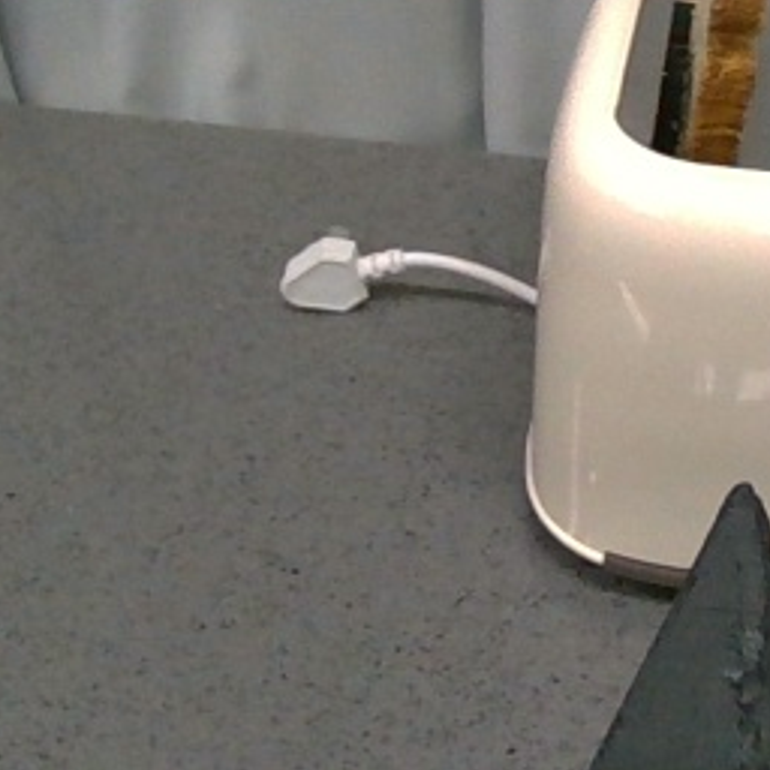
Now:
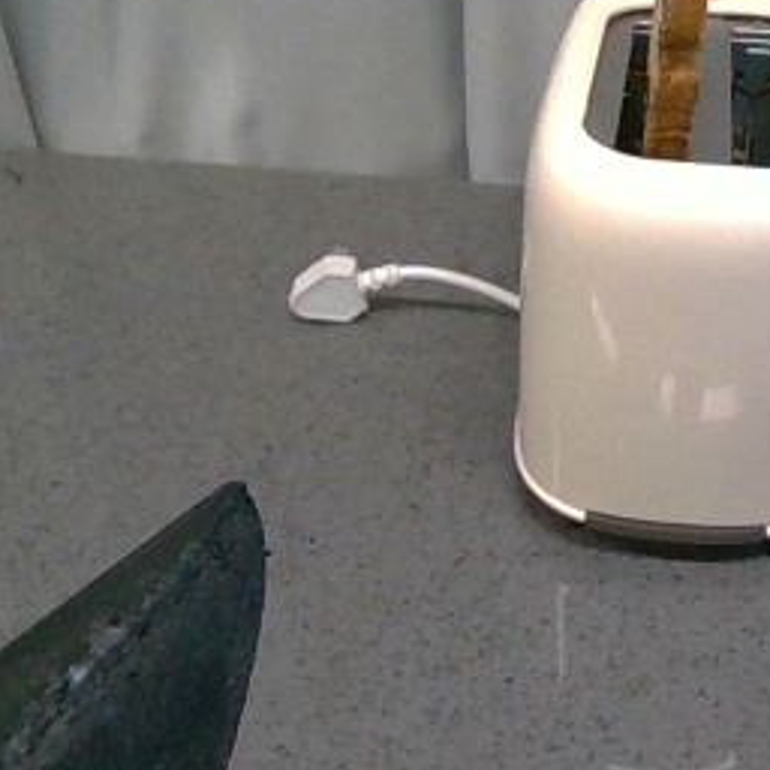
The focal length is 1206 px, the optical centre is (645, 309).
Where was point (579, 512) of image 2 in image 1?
[596, 553]
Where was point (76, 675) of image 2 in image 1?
on the gripper
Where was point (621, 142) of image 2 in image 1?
[659, 133]
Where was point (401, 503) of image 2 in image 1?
[396, 530]
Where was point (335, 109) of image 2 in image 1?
[340, 69]
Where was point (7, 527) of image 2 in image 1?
out of view
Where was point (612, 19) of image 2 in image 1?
out of view
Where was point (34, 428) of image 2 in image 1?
out of view
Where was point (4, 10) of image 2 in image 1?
out of view
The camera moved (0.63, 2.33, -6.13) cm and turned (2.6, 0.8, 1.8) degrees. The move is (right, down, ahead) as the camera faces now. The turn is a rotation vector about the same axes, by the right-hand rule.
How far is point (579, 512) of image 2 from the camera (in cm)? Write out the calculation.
In image 1: (596, 553)
Lens distortion: small
With the camera's turn undone = (596, 553) rotated by (-2.6, -0.8, -1.8) degrees = (587, 612)
Parallax in y = 612 − 512 = 100 px
Pixels from centre = 612 − 309 = 303 px
Depth = (focal length × move down − pixels from centre × move ahead) ÷ parallax = (1206 × 2.33 − 303 × (-6.13)) ÷ 100 = (2809.98 − (-1857.39)) ÷ 100 = 4667.37 ÷ 100 = 46.7 cm
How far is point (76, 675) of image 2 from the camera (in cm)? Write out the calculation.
In image 1: it moves with the camera, so can't triangulate
Depth ≈ 7.4 cm
